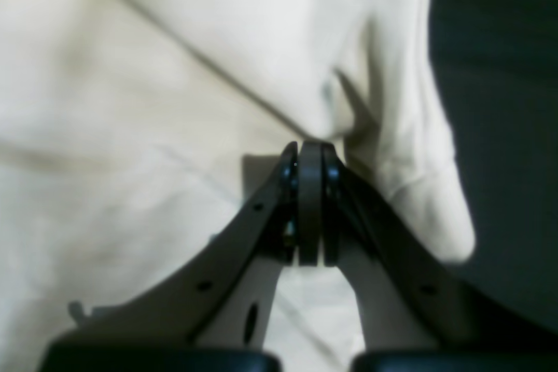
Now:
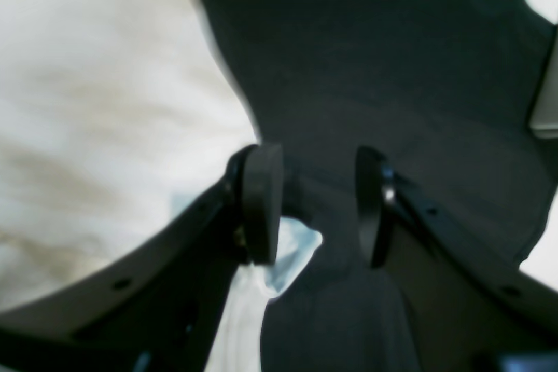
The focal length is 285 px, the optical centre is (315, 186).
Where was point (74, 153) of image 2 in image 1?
[71, 109]
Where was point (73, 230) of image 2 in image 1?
[110, 229]
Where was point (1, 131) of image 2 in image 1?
out of view
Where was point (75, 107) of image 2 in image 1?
[48, 31]
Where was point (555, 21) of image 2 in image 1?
out of view
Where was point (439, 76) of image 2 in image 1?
out of view
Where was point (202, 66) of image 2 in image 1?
out of view
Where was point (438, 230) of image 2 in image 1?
on the gripper
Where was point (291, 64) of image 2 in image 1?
out of view
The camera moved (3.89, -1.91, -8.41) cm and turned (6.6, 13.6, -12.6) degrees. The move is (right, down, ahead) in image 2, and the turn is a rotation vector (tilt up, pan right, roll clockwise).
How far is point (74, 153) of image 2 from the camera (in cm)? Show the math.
Same point in image 1: (71, 109)
Lens distortion: small
Without the rotation = (71, 109) rotated by (-6.6, -13.6, 12.6) degrees = (-36, 56)
Parallax in x = -36 - 74 = -110 px
Pixels from centre = -36 - 315 = -351 px
Depth = (focal length * move right - pixels from centre * move ahead) / parallax = (285 * 3.89 - (-351) * (-8.41)) / (-110) = (1108.65 - 2951.91) / (-110) = -1843.26 / (-110) = 16.8 cm
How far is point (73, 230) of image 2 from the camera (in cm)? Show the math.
Same point in image 1: (110, 229)
Lens distortion: small
Without the rotation = (110, 229) rotated by (-6.6, -13.6, 12.6) degrees = (-32, 211)
Parallax in x = -32 - 73 = -105 px
Pixels from centre = -32 - 315 = -347 px
Depth = (focal length * move right - pixels from centre * move ahead) / parallax = (285 * 3.89 - (-347) * (-8.41)) / (-105) = (1108.65 - 2918.27) / (-105) = -1809.62 / (-105) = 17.2 cm
